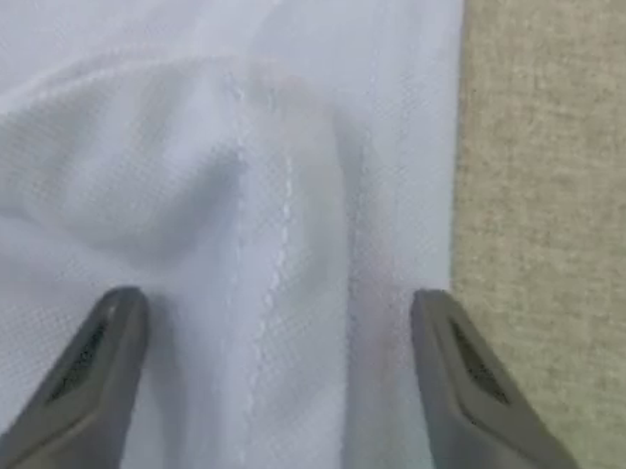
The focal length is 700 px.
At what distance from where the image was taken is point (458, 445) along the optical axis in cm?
8.3

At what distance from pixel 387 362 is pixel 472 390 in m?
0.022

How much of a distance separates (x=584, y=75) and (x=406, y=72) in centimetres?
3.5

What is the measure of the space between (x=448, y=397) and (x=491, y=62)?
7.2 cm

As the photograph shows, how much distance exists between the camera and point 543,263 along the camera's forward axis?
117 millimetres

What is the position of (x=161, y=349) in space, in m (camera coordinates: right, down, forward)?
(-0.022, 0.017, 0.100)

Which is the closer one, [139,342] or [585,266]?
[139,342]

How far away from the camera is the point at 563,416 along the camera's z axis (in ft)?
0.353

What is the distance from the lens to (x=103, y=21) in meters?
0.127

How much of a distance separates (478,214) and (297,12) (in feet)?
0.165

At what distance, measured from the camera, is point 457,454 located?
0.275 feet

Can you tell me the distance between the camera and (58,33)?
0.125 metres

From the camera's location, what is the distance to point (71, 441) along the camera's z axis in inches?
3.00

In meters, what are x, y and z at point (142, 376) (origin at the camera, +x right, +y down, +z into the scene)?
(-0.025, 0.021, 0.101)

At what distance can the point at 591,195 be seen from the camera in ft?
0.401

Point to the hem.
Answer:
[255,181]
